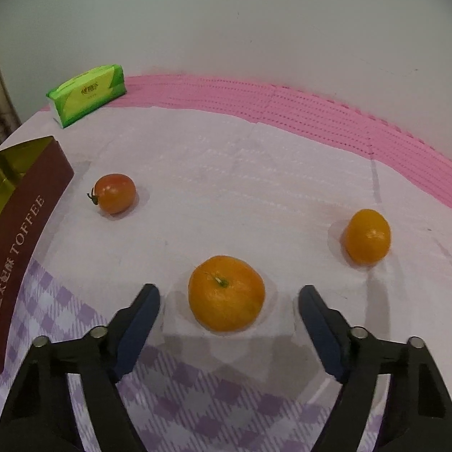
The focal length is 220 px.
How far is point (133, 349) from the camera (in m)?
0.074
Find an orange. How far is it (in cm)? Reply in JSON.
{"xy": [226, 292], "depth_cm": 10.1}
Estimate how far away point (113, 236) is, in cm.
15.2
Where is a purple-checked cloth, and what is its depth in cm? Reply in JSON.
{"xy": [180, 407], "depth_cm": 9.1}
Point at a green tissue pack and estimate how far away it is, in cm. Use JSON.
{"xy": [86, 92], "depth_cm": 25.4}
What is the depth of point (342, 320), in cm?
7.8
